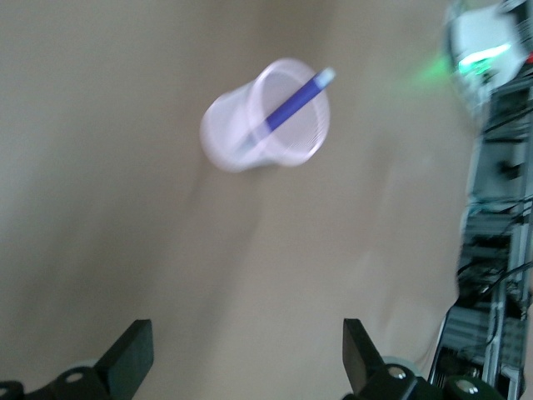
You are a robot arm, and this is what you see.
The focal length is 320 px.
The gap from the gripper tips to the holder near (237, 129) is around 19 centimetres.
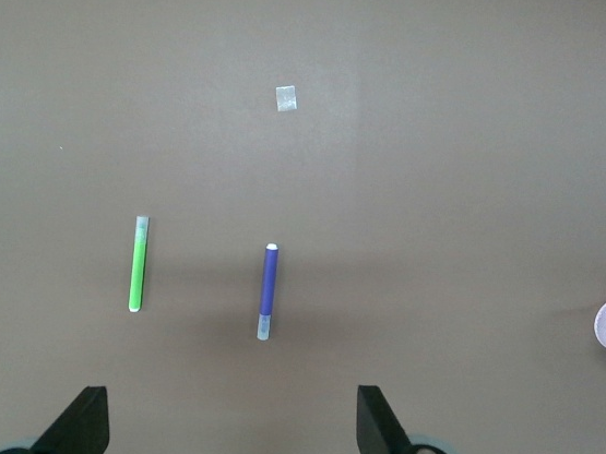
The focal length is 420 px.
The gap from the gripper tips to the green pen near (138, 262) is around 44 centimetres.
